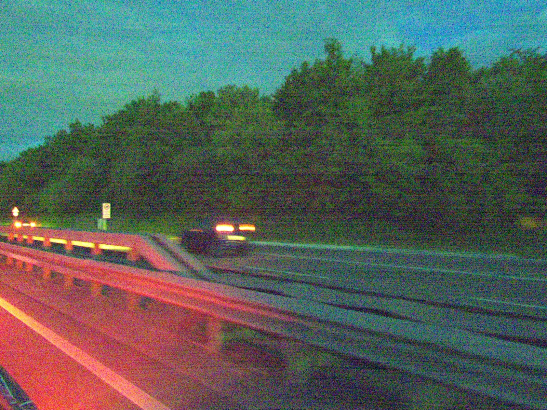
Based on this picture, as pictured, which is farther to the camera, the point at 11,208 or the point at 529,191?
the point at 11,208

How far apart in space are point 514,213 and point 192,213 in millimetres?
25407

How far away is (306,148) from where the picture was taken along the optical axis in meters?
28.6

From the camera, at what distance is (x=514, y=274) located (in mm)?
9287

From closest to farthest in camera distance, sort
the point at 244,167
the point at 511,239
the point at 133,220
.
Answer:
the point at 511,239, the point at 244,167, the point at 133,220

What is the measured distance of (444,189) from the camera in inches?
743

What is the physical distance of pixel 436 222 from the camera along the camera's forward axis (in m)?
18.3

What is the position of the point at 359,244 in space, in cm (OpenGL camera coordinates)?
(498, -220, -1982)

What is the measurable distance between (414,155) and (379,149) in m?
2.11

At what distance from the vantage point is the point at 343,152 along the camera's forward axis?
71.0 ft

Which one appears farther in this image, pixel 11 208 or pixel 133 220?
pixel 11 208

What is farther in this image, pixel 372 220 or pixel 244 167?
pixel 244 167

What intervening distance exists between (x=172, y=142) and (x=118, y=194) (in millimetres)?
16402

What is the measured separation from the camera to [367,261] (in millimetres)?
12177

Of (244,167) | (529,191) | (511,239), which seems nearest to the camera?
(511,239)

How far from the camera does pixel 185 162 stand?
29.6 meters

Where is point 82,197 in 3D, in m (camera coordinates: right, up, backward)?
(-27.46, 0.99, -48.75)

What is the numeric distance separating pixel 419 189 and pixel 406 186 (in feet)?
2.44

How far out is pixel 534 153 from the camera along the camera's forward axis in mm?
19505

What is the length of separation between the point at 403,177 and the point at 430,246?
13.6 feet

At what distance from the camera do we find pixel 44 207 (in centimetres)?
5606

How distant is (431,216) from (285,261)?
11.3 m

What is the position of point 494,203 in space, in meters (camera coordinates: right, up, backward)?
(10.63, 0.08, -16.56)
